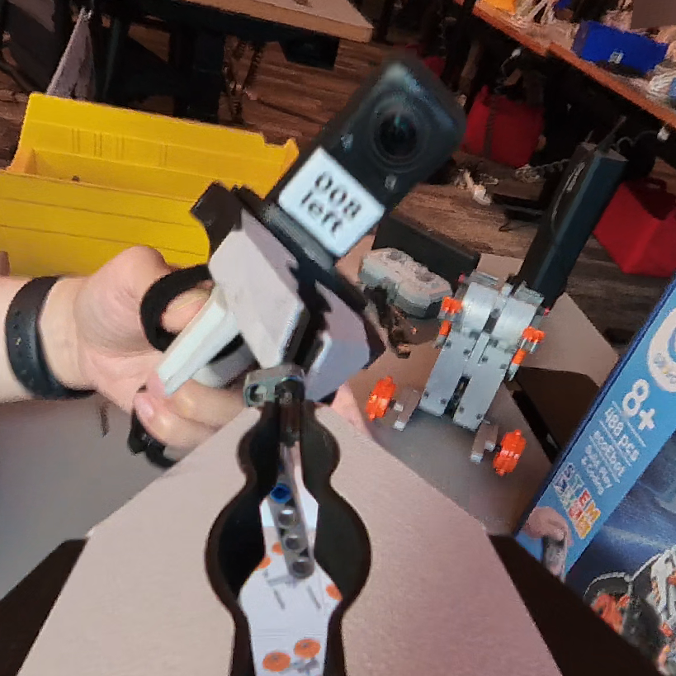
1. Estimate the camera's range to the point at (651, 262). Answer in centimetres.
313.9 cm
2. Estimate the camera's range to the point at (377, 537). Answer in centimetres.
9.2 cm
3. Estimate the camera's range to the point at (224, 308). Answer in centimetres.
21.3 cm
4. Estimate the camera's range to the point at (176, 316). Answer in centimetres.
23.9 cm
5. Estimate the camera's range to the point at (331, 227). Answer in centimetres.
31.9 cm
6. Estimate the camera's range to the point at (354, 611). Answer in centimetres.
7.8 cm
